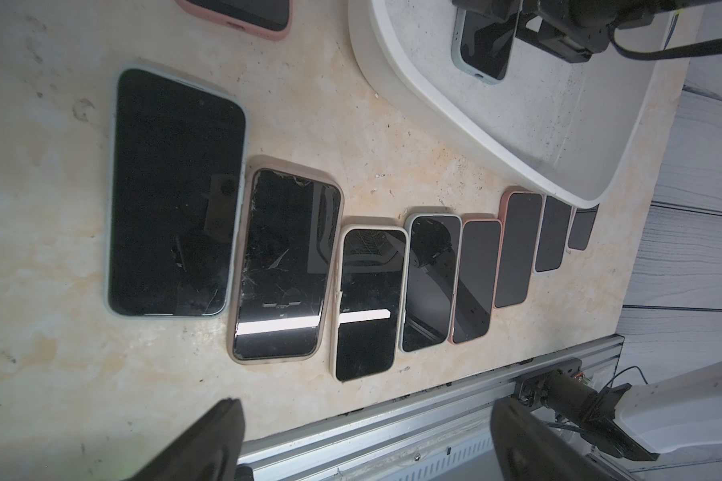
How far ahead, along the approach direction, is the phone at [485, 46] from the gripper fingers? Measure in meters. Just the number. 0.257
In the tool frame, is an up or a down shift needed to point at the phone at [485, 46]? up
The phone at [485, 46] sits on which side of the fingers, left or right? right
